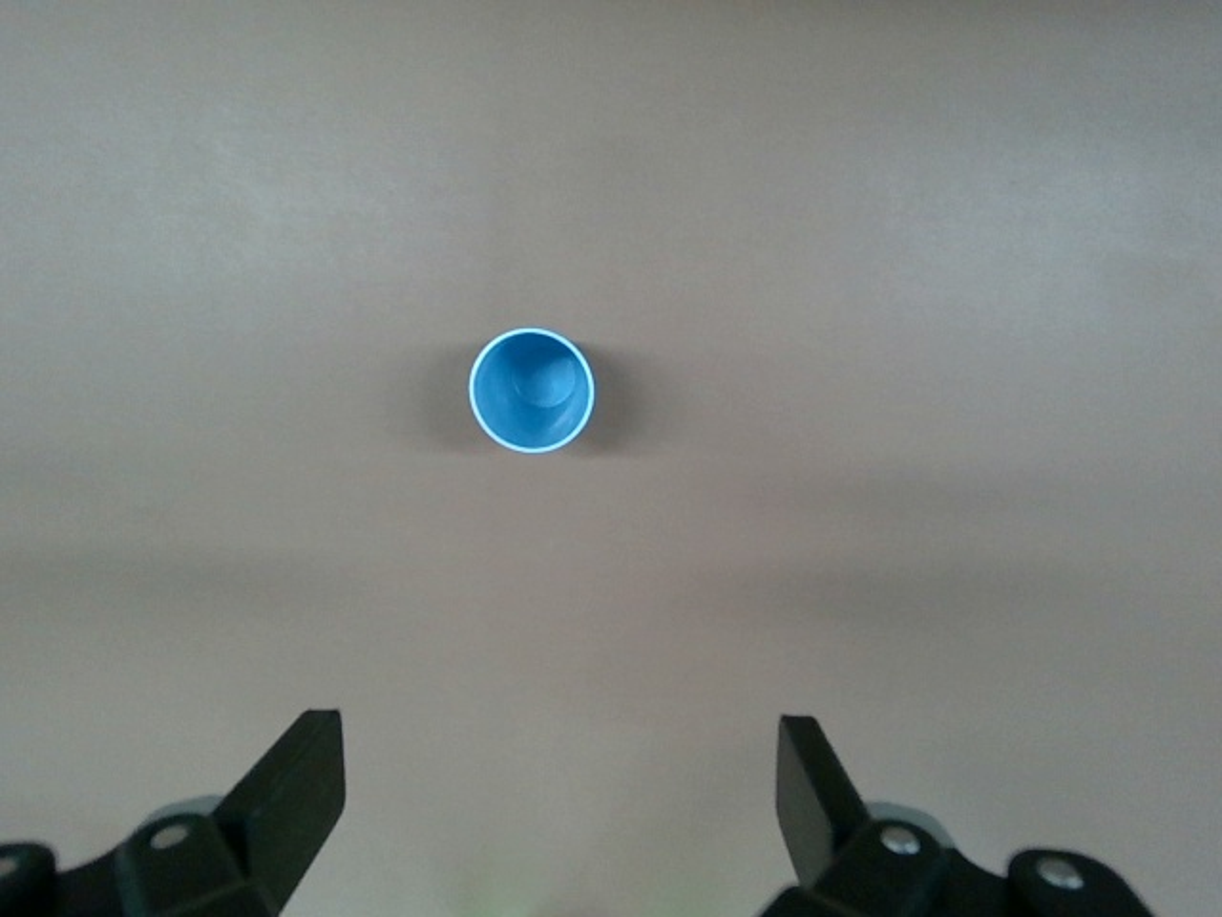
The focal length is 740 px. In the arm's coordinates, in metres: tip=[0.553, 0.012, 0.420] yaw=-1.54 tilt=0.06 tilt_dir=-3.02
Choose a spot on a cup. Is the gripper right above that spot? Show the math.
Cup: at (531, 381)
Where the gripper would land: (593, 442)
Offset right in the picture ≈ -0.045 m
Offset up in the picture ≈ 0.049 m
Picture right, in the arm's axes = (cos(yaw), sin(yaw)) = (cos(-1.54), sin(-1.54)) = (0.031, -1.000)
Picture up, in the arm's axes = (-sin(yaw), cos(yaw)) = (1.000, 0.031)
Move = offset right × picture right + offset up × picture up = -0.045 × (0.031, -1.000) + 0.049 × (1.000, 0.031) = (0.048, 0.047) m
Target = tip + move = (0.553, 0.012) + (0.048, 0.047) = (0.601, 0.059) m
Distance to move = √(0.048² + 0.047²) = 0.067 m
Lined up (within 0.02 m)? 0.067 ≥ 0.02, so no
